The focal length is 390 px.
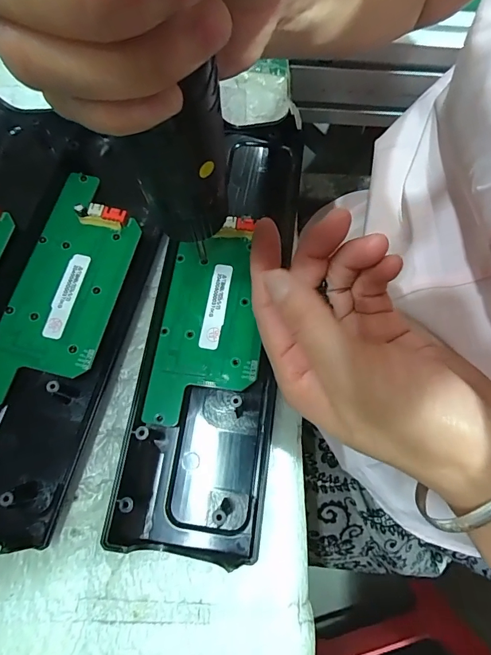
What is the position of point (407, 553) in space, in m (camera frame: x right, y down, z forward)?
(0.128, 0.178, 0.308)

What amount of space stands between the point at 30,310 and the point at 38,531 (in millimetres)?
110

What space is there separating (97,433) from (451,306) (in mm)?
192

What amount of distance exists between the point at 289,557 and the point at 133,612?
0.075 meters

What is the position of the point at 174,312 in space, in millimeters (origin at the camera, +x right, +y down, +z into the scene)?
(-38, -8, 212)

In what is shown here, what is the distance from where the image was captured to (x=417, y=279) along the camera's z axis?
20.5 centimetres

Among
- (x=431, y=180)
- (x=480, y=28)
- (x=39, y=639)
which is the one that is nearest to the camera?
(x=480, y=28)

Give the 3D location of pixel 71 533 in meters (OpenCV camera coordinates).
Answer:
(-0.083, 0.098, 0.187)

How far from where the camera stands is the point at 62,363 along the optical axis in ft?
0.657

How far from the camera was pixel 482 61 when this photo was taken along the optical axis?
13.0 centimetres

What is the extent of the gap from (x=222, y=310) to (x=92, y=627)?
0.525ft

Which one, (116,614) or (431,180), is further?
(431,180)

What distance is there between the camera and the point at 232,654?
0.173m

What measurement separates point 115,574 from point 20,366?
11.1 cm

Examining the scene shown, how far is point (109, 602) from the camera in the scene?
18.0 cm

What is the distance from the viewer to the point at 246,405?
20.3 cm

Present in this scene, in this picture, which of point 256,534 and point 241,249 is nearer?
point 256,534

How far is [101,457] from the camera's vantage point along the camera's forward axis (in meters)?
0.199

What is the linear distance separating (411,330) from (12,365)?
19.9 cm

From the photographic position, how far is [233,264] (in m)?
0.220

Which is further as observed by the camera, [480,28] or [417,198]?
[417,198]

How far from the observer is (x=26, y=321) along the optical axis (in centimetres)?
20.6

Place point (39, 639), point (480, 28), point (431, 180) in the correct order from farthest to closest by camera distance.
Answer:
point (431, 180), point (39, 639), point (480, 28)
